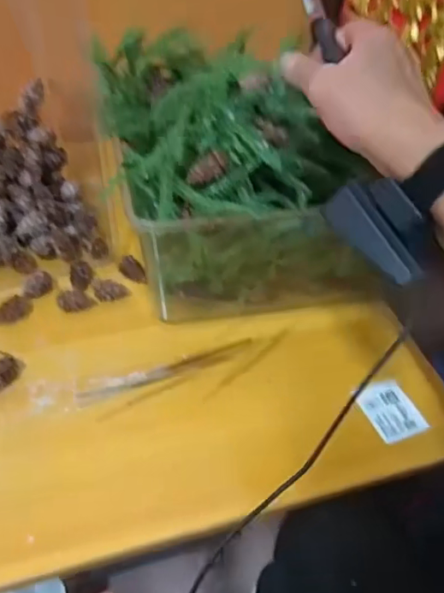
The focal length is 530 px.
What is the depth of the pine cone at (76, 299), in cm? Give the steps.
Opposite edges: (57, 302), (94, 301)
Real span: about 3.9 cm
Span in pixels = sqrt((94 - 57)^2 + (302 - 301)^2) = 37 px
Distance = focal length * real span / span in pixels = 530 * 3.9 / 37 = 55.9 cm
